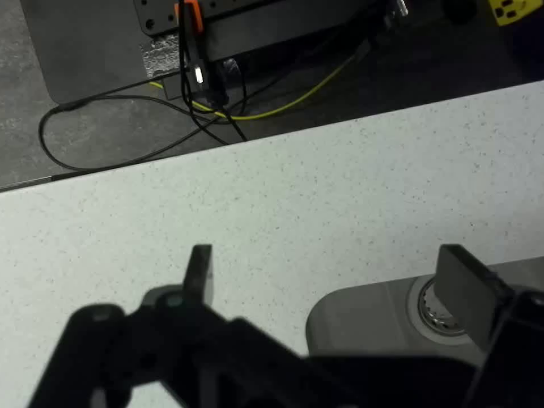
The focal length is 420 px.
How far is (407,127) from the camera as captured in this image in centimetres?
38.5

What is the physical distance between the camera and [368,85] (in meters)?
1.163

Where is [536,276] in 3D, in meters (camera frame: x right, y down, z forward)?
(0.244, 0.068, 0.404)

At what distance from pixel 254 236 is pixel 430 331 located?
197mm

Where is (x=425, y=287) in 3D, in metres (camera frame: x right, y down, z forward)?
(0.145, 0.080, 0.407)

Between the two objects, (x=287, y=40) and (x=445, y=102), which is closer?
(x=445, y=102)

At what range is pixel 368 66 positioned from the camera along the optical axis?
115.5cm

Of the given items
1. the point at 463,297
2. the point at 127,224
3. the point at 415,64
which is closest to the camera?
the point at 463,297

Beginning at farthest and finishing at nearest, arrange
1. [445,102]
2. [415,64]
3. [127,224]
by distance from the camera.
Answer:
[415,64]
[127,224]
[445,102]

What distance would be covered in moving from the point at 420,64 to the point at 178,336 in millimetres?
1201

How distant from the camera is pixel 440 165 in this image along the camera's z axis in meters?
0.388

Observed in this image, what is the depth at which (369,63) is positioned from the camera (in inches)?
45.43

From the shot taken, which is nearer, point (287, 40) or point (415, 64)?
point (287, 40)

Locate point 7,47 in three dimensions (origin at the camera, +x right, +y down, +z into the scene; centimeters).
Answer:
(-78.6, -46.6, 118.3)

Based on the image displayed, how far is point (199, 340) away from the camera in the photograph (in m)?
0.093

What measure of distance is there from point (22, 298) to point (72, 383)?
0.407 meters

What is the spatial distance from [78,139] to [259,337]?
128.5cm

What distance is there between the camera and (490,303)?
0.428ft

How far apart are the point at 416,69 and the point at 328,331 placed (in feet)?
3.096

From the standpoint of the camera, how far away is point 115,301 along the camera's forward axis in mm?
416

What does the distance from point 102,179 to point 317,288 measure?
0.237 m

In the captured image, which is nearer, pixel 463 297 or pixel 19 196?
pixel 463 297

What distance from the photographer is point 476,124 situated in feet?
1.255
